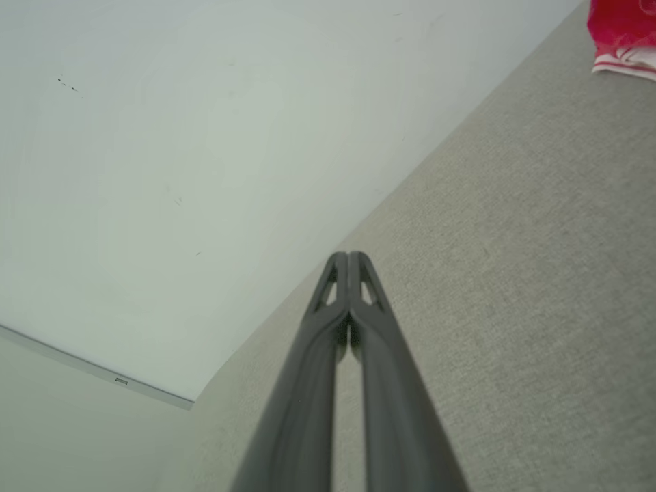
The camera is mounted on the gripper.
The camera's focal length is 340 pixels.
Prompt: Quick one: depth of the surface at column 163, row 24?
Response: Approximately 531 mm.

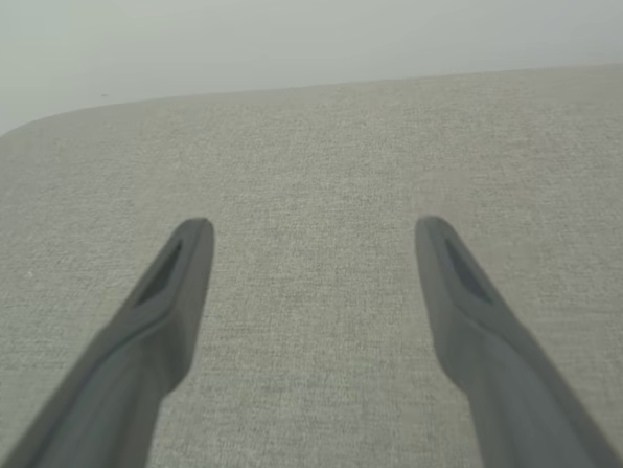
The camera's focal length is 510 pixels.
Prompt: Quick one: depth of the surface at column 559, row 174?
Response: Approximately 281 mm.

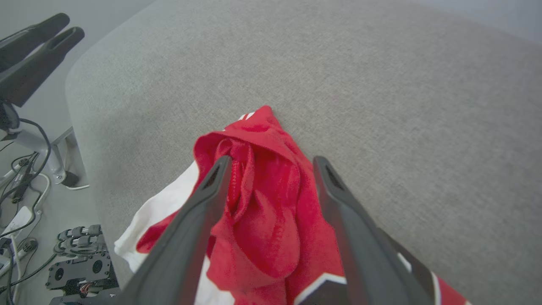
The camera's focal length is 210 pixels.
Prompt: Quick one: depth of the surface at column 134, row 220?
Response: Approximately 175 mm.

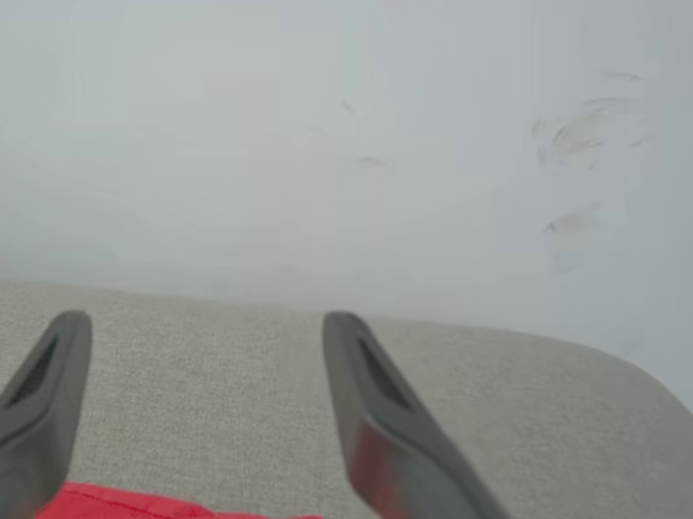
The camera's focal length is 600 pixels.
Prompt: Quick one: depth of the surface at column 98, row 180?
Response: Approximately 601 mm.

